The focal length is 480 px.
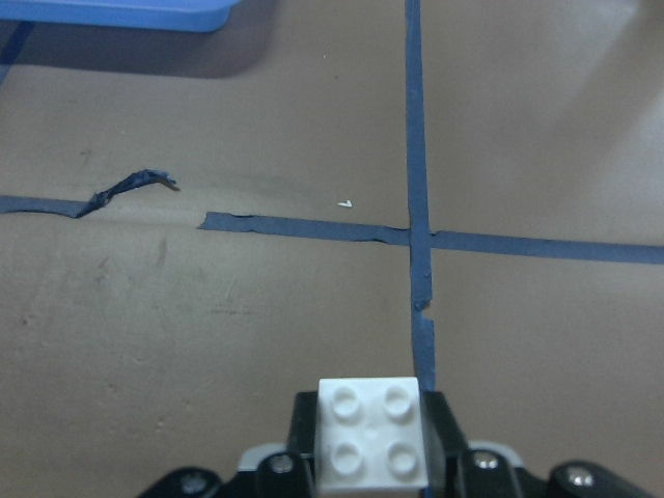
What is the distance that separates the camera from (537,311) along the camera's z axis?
0.714ft

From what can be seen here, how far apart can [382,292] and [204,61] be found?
0.579ft

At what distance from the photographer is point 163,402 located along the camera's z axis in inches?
7.52

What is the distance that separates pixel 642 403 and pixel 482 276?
8.2 cm

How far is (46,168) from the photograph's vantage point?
0.243 metres

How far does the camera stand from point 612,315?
21.8 cm

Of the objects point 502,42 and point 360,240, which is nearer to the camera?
point 360,240

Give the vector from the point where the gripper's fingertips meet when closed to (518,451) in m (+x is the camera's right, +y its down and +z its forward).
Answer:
(0.060, 0.022, 0.028)

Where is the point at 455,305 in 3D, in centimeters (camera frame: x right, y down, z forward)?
(5.5, 2.5, 21.7)

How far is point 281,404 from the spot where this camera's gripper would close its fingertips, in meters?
0.046

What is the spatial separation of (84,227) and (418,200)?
16.2 cm

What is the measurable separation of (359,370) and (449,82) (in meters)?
0.183

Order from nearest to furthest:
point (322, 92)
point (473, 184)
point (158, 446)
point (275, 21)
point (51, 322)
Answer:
point (158, 446) → point (51, 322) → point (473, 184) → point (322, 92) → point (275, 21)

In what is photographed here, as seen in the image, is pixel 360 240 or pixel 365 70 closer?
pixel 360 240

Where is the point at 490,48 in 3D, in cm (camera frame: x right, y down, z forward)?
(9.9, -12.7, 30.4)

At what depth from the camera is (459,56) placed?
29.9 centimetres

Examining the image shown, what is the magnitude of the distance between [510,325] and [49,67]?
28.7 centimetres

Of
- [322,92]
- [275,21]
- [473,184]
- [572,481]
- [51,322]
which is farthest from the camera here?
[275,21]

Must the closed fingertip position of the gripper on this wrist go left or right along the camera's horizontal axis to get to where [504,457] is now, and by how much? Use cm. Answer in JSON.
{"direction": "right", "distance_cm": 2.9}

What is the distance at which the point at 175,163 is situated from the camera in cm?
24.9

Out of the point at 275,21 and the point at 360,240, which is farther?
the point at 275,21

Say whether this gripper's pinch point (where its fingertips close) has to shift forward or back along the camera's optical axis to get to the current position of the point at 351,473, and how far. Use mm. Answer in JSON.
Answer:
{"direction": "back", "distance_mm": 23}

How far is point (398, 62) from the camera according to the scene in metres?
0.294

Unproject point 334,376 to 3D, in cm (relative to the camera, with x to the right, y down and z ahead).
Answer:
(0.0, 5.2, 19.9)

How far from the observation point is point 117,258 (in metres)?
0.220

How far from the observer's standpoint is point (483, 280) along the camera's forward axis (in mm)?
224

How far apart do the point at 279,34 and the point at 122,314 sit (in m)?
0.196
